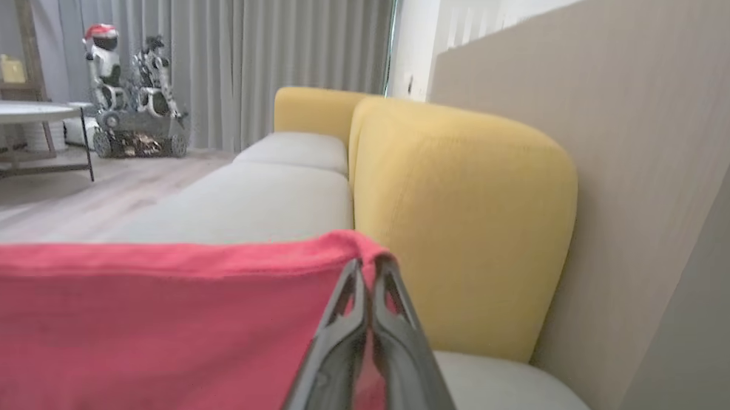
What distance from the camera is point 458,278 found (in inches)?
21.49

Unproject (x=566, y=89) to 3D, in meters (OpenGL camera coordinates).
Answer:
(0.361, 0.206, -0.669)

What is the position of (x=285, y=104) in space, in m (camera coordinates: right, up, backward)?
(-0.605, 0.762, -2.867)

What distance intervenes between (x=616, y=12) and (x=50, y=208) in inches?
92.06

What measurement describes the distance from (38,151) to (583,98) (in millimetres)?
3615

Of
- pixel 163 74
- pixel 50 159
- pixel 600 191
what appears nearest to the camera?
pixel 600 191

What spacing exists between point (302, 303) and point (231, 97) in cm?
384.1

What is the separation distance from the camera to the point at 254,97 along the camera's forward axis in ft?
11.850

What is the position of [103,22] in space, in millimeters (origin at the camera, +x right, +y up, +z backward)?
(-2327, 1623, -3326)

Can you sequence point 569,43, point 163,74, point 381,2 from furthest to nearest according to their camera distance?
point 381,2 > point 163,74 > point 569,43

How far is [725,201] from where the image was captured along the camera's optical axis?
1.213 ft

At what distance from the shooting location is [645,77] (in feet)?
1.598

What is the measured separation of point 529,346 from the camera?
1.967ft

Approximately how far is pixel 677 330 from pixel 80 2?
4.465 metres

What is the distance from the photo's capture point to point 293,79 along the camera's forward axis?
141.58 inches

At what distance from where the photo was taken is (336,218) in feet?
3.469

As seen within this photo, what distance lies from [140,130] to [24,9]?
1125mm

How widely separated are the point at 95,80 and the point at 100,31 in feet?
1.297

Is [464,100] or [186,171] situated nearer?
[464,100]

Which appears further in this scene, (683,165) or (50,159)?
(50,159)

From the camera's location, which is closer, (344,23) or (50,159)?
(50,159)

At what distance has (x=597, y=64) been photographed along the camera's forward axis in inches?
23.13

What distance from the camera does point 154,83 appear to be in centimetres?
313.6
